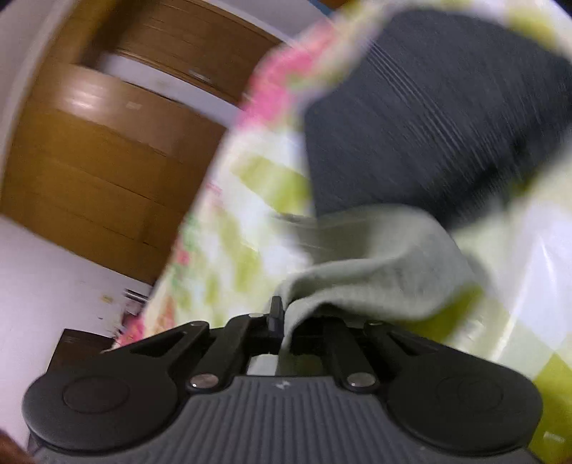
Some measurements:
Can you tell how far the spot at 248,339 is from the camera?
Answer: 9.0 centimeters
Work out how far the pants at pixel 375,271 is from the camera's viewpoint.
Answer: 11.2 centimeters
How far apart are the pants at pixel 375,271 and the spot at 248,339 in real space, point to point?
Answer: 6.1 centimeters
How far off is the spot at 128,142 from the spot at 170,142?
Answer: 39.3 centimeters
